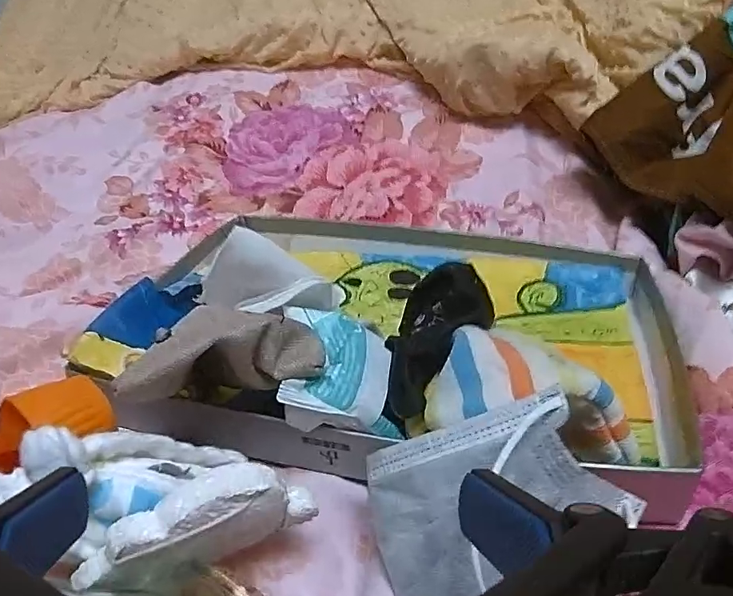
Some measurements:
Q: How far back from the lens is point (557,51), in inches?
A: 20.4
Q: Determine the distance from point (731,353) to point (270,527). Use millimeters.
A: 279
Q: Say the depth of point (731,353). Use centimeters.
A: 30.5
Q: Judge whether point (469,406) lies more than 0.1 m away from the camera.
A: Yep.
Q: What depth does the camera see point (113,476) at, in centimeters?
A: 19.3
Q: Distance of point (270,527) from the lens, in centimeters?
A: 20.0
